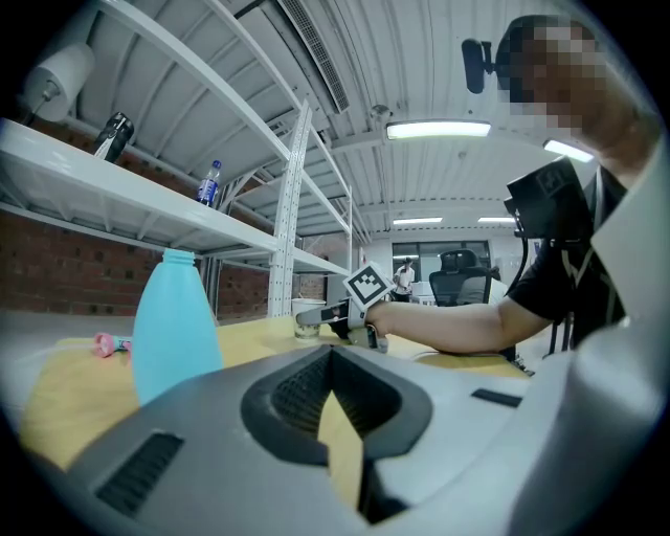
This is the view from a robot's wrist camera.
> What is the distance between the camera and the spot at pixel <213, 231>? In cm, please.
33.4 cm
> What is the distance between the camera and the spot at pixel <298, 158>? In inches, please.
27.3 in
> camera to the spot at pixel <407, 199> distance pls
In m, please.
3.290 m
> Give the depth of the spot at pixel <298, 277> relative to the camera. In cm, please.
171.3 cm
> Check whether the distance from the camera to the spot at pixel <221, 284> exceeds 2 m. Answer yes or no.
no
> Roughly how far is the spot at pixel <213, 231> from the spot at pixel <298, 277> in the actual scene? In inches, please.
55.0 in
